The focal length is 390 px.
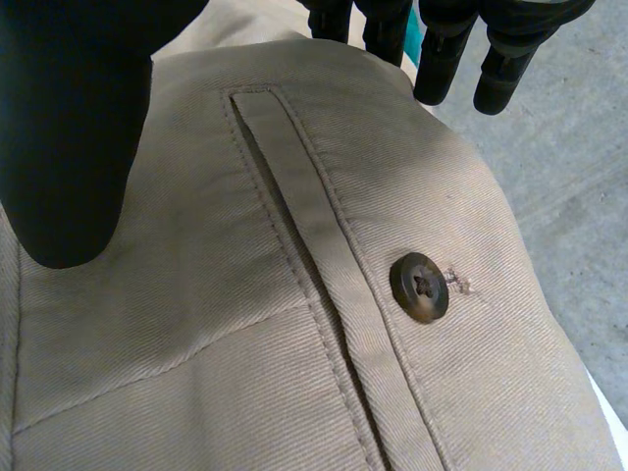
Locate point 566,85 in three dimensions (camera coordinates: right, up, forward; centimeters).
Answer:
(41.0, 23.5, 61.3)

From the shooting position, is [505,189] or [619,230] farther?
[505,189]

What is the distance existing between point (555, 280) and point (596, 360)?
122mm

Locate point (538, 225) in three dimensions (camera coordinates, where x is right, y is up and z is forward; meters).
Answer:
(0.367, 0.012, 0.619)

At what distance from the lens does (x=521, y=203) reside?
0.64 metres

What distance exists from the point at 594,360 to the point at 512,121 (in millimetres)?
398

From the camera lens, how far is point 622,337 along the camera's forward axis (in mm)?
533

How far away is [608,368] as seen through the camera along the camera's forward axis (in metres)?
0.54

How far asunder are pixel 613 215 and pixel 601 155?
0.303 ft

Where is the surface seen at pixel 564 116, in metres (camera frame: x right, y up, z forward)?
(0.405, 0.185, 0.611)

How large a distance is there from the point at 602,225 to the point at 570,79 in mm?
238

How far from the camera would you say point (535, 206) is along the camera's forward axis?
24.62 inches

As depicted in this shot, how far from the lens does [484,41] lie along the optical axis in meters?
0.71

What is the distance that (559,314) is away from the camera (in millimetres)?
586

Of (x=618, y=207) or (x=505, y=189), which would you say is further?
(x=505, y=189)

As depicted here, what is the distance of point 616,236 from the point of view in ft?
1.80

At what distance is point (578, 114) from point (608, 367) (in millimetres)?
380

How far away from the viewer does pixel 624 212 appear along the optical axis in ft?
1.79

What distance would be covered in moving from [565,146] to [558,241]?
0.15 meters

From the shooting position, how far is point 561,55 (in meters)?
0.62
